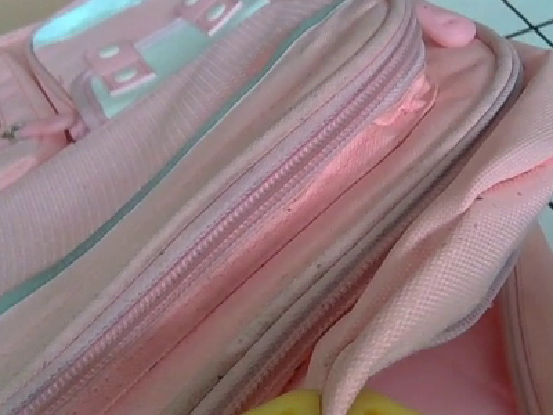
| depth to the spot at pixel x=451, y=358 | 27 centimeters |
| depth difference (the spot at pixel x=39, y=3 farther than the spot at pixel x=57, y=44) | 7 centimeters |
| the spot at pixel x=64, y=35 z-depth | 35 centimeters |
| camera depth of the spot at pixel x=408, y=309 | 9 centimeters |
